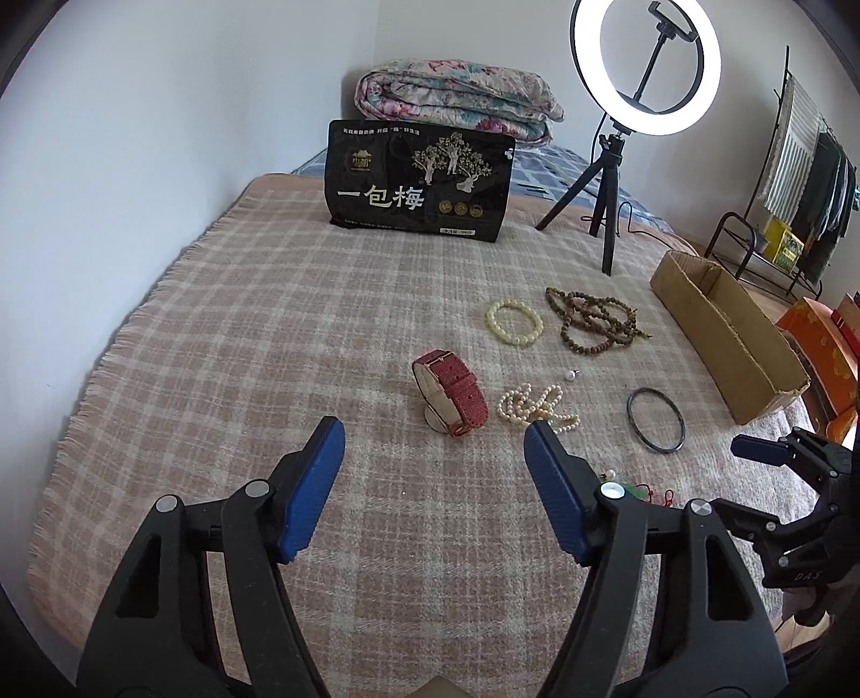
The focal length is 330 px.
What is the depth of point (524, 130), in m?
1.01
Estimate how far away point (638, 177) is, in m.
1.49
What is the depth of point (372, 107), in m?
0.92
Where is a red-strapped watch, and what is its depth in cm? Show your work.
Location: (449, 389)
Edge pixels: (432, 351), (466, 433)
Size in pixels = √((466 − 432)² + (433 − 351)²) = 89 px
True size ≈ 5.6 cm
Distance = focal length × true size / size in pixels = 330 × 5.6 / 89 = 20.8 cm
